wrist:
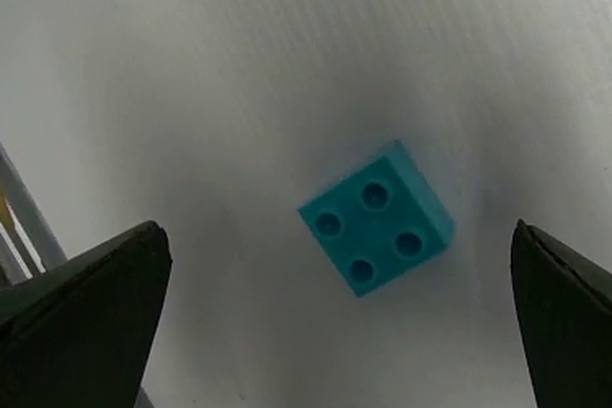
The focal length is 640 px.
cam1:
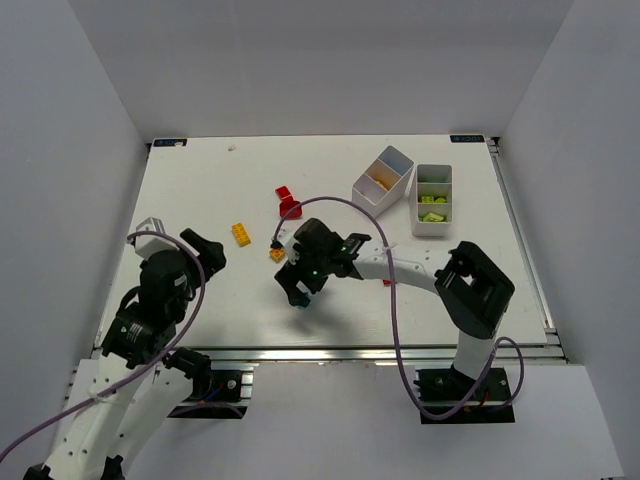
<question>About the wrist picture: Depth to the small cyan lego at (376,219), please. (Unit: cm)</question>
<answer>It's 17.5 cm away.</answer>
